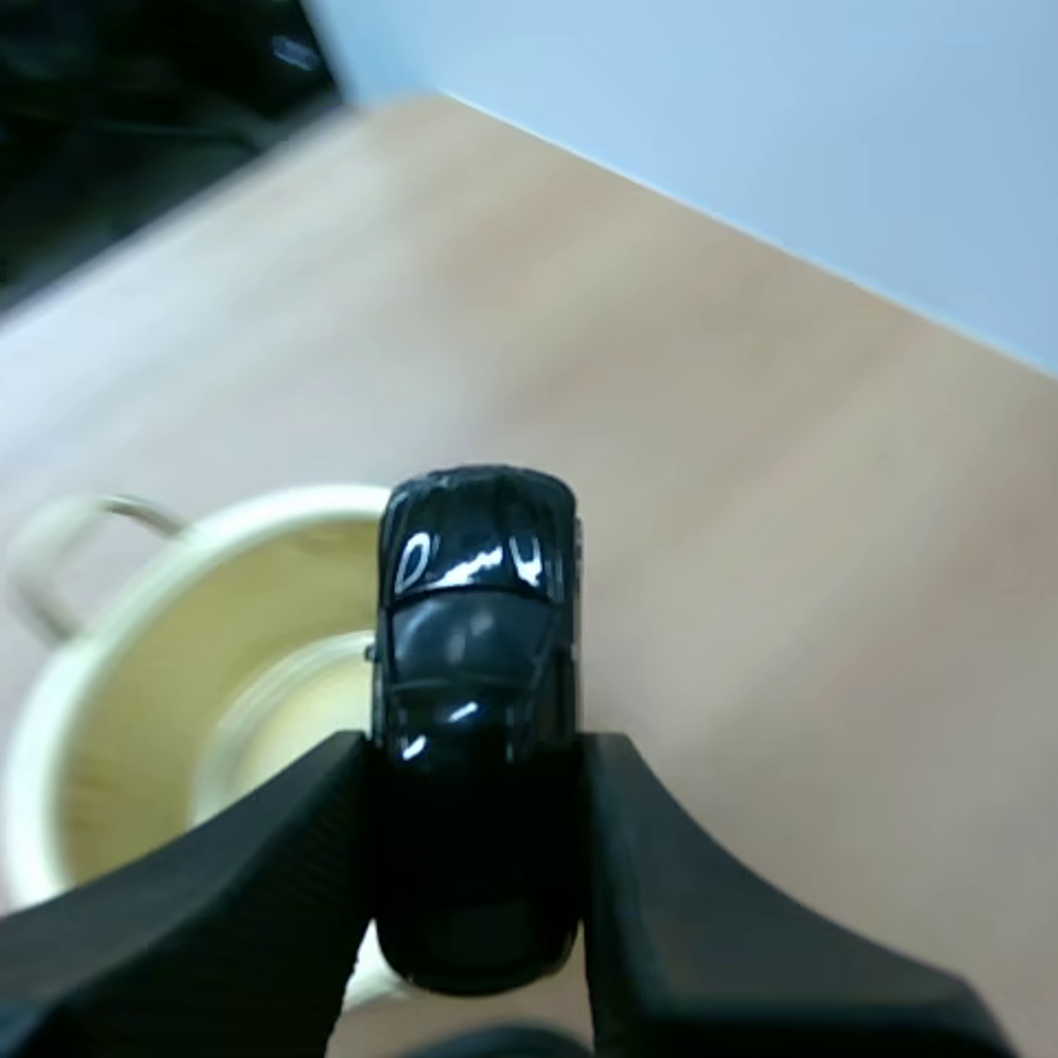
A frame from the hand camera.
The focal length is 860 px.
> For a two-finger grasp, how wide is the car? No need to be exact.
About 3 cm
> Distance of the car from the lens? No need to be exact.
About 11 cm
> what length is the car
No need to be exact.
About 7 cm
